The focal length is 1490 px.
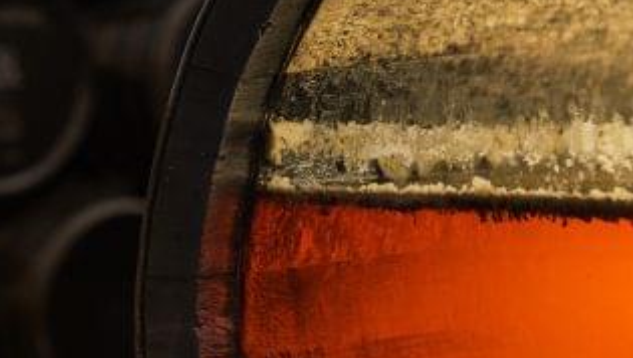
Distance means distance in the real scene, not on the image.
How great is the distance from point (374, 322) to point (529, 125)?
23cm

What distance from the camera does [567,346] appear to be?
144 centimetres

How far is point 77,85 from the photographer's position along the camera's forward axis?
14.4 feet

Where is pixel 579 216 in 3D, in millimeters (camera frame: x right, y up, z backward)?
(236, -33, -1353)

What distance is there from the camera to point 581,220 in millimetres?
1377

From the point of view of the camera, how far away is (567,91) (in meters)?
1.40

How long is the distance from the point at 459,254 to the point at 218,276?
0.25 metres

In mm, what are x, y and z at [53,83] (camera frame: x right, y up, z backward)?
(-779, 282, -4371)

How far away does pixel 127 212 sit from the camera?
14.1 ft

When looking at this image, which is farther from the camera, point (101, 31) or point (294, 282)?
point (101, 31)

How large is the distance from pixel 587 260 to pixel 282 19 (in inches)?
16.1

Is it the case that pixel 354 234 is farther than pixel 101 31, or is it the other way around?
pixel 101 31

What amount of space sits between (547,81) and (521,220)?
131mm

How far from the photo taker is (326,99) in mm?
1301

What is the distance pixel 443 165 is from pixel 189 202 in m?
0.24

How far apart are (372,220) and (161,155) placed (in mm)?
215

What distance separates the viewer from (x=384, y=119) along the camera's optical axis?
52.6 inches

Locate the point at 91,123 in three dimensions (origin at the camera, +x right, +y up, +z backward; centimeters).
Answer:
(-71, 17, -470)

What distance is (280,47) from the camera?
125 cm

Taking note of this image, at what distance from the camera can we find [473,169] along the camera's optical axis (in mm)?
1353

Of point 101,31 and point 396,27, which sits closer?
point 396,27
